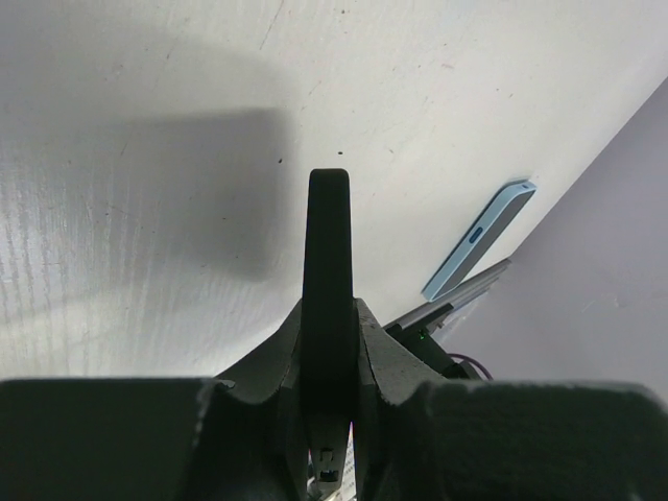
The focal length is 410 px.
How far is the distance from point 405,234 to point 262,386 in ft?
0.744

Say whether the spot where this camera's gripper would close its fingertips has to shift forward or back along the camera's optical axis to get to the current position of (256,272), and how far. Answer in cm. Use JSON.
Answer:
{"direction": "forward", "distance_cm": 4.2}

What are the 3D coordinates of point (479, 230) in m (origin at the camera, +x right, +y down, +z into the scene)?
(0.134, -0.025, 0.383)

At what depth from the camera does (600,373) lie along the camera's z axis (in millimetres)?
678

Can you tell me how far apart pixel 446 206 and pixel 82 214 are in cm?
24.4

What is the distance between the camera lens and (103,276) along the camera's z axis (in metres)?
0.131

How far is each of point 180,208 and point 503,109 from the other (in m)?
0.202

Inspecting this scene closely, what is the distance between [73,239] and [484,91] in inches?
7.79

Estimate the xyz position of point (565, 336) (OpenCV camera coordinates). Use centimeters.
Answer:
(39.8, 13.9, 70.6)

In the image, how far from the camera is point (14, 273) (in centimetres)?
10.9

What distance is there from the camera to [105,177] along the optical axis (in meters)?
0.107

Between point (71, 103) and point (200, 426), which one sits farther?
point (71, 103)

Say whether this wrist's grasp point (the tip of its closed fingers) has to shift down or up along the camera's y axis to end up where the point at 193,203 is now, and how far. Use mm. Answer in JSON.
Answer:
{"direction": "up", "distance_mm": 35}

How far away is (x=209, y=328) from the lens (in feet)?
0.654

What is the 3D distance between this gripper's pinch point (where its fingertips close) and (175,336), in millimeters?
82

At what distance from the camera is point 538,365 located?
752mm

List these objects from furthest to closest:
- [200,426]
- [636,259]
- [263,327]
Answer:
[636,259]
[263,327]
[200,426]

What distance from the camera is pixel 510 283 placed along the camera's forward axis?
752 millimetres

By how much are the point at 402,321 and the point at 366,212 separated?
30.5 cm

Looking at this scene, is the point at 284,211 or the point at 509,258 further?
the point at 509,258

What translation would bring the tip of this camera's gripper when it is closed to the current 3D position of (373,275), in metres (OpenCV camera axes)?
(0.028, -0.004, 0.151)

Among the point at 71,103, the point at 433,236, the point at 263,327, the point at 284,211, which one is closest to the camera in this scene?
the point at 71,103

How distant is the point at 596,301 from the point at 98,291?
28.59 inches

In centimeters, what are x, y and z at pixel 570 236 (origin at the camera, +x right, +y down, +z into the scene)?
(38.1, -3.3, 66.2)

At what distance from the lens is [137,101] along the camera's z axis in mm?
99

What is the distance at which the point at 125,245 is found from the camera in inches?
5.04
